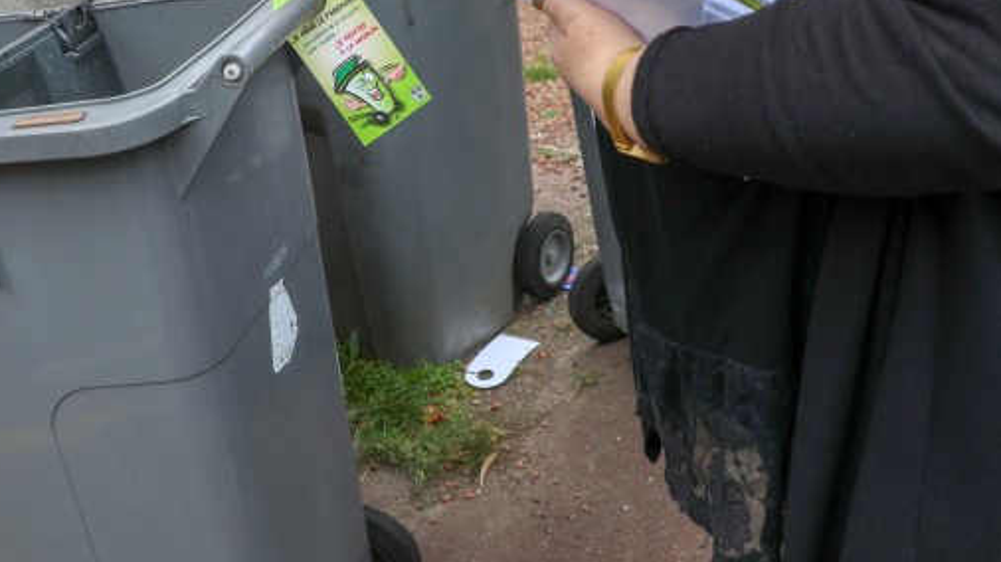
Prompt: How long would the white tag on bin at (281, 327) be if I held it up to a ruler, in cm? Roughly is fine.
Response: I'd guess 10 centimeters.

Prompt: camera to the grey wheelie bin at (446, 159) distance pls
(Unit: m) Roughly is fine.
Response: About 2.77 meters.

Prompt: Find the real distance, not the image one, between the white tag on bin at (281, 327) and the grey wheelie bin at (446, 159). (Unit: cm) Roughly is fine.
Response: Roughly 90 centimeters.

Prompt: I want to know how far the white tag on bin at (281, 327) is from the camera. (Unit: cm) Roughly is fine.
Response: Depth: 191 centimeters.

